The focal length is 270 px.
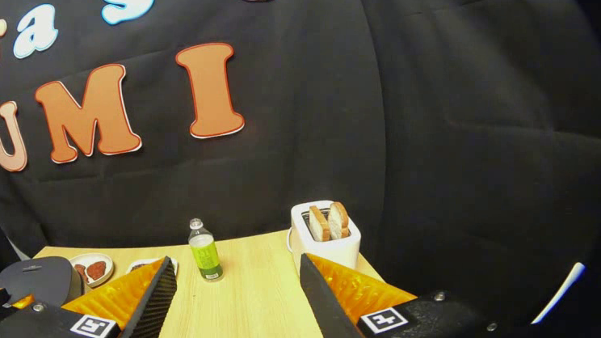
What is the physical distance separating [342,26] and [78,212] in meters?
1.194

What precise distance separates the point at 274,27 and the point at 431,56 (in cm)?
48.6

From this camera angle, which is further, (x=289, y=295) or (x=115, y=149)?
(x=115, y=149)

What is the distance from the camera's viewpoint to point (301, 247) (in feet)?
1.744

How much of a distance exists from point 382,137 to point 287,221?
1.554ft

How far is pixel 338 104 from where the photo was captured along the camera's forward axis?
0.806 m

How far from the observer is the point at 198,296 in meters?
0.535

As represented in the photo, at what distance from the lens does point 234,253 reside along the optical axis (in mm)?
736

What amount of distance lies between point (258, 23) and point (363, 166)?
0.639 metres

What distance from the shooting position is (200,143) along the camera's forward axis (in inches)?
28.73

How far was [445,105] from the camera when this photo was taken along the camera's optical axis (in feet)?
2.085

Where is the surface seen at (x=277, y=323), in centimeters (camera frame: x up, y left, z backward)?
(-36.9, 2.1, -45.3)

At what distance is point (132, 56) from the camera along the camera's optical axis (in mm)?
568

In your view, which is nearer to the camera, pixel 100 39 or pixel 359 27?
pixel 100 39

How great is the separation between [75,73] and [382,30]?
3.349ft

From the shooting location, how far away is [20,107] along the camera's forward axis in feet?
1.504

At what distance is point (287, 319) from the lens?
46.4 centimetres

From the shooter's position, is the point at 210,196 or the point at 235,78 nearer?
the point at 235,78

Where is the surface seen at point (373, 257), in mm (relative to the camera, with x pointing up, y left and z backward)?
(-430, -336, -1035)

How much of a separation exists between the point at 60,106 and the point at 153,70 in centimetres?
35.0

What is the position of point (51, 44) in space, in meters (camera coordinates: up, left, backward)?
(0.455, 0.778, -0.440)
